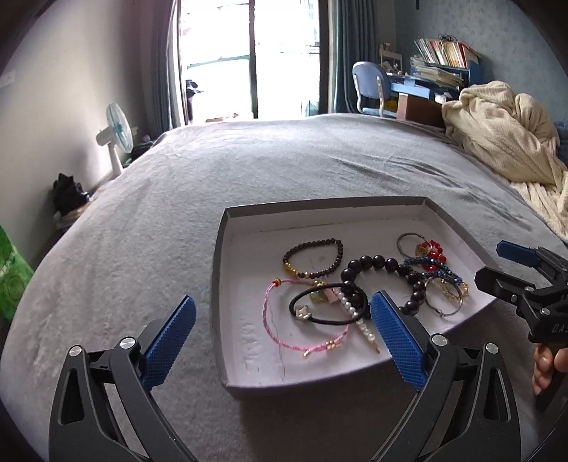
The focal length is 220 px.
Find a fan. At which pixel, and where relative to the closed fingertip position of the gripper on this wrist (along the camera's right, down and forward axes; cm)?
(115, 132), offset (-118.1, -75.6, 93.5)

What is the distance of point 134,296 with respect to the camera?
176 mm

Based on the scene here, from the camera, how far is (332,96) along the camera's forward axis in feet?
6.612

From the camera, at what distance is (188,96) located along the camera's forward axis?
2.105m

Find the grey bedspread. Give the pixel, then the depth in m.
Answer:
(249,160), 0.461 m

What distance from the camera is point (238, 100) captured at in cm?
231.2

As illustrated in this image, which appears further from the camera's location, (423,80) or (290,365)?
(423,80)

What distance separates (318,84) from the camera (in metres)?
2.051

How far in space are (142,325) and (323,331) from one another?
6.17 inches

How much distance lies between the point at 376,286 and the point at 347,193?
19.4 centimetres

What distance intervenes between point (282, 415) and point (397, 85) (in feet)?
6.821

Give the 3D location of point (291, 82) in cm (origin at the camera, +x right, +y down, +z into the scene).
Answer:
(9.1, -178.8, 212.9)

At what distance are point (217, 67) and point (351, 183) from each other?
107.92 inches

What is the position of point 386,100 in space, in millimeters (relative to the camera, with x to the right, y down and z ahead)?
(657, -864, 1101)

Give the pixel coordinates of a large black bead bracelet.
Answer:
[382, 263]

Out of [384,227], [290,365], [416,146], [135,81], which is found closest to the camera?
[290,365]

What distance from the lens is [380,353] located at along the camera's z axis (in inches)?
5.49

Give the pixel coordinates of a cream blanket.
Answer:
(504,135)

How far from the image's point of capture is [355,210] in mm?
272

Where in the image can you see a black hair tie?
(328, 307)

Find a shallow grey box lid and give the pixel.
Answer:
[227,227]

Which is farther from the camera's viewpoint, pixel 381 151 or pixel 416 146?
pixel 416 146

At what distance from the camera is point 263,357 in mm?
139
